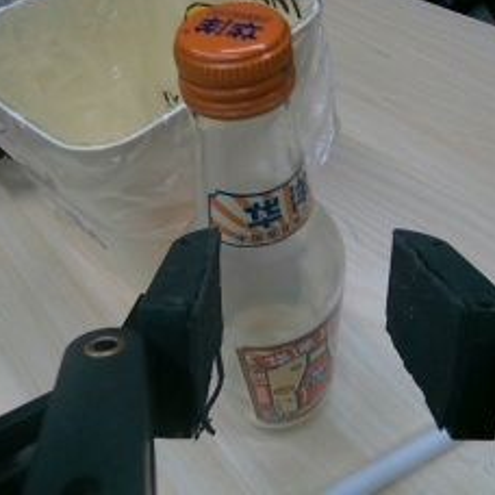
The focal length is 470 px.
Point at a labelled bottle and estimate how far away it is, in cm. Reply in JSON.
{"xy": [283, 248], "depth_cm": 13.7}
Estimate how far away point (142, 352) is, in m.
0.07
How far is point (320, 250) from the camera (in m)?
0.16
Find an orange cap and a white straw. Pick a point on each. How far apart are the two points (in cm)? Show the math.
Orange cap: at (235, 37), depth ≈ 10.2 cm
White straw: at (433, 443), depth ≈ 23.9 cm
Offset across the image ≈ 17.6 cm
Depth offset = 23.9 − 10.2 = 13.7 cm
Straight-line distance = √(offset across the image² + depth offset²) = √(17.6² + 13.7²) = 22.3 cm
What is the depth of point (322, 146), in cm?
24.9
